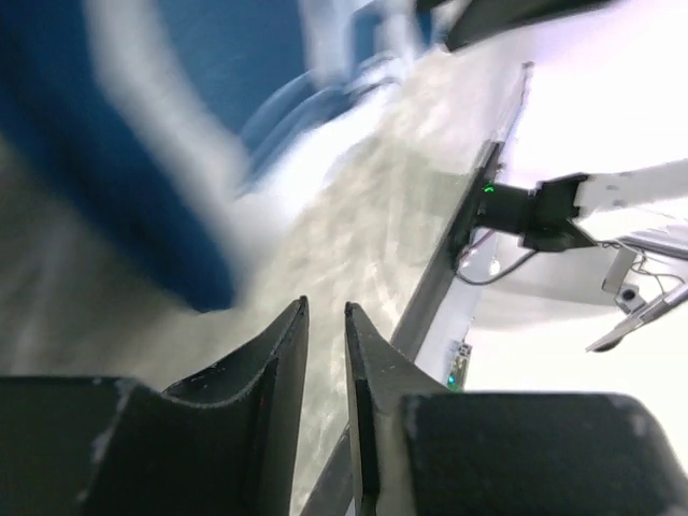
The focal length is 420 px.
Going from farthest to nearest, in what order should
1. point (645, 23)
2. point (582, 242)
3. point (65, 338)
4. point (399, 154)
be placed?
1. point (645, 23)
2. point (582, 242)
3. point (399, 154)
4. point (65, 338)

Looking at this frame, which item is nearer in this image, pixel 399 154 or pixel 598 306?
pixel 399 154

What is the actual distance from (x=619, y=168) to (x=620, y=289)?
0.33 m

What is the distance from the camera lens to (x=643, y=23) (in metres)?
0.58

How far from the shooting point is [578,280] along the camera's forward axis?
3.714 feet

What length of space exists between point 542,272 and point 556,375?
0.33 metres

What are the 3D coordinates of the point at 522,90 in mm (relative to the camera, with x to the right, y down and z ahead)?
(299, -281, 691)

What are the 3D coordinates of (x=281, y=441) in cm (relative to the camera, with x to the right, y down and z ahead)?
(-1.3, 3.7, 8.6)

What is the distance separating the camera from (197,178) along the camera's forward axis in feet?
0.31

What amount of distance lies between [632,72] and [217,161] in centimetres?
75.8

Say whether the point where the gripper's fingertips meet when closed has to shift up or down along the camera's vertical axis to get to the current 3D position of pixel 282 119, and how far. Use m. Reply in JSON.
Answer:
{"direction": "up", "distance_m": 0.056}

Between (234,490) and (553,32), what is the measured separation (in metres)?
0.77

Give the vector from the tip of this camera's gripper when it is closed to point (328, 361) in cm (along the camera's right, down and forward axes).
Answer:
(-0.4, 5.0, 13.3)

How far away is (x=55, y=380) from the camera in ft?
0.11

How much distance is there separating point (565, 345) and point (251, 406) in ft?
4.46

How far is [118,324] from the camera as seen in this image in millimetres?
127

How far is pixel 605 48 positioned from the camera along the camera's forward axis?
62.5 centimetres

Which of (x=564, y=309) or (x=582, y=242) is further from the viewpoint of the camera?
(x=564, y=309)

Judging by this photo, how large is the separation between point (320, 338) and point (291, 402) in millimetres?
159

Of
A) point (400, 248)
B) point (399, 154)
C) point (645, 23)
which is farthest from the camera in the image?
point (645, 23)

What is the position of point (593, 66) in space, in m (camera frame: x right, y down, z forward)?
(0.392, -0.304, 0.649)

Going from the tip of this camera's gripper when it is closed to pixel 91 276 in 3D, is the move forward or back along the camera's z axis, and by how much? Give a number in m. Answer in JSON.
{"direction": "back", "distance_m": 0.035}

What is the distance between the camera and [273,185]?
118 millimetres

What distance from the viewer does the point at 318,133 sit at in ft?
0.43

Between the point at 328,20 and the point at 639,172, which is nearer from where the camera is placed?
the point at 328,20

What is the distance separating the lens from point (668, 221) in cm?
42.0

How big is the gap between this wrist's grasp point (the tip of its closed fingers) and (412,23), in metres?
0.14
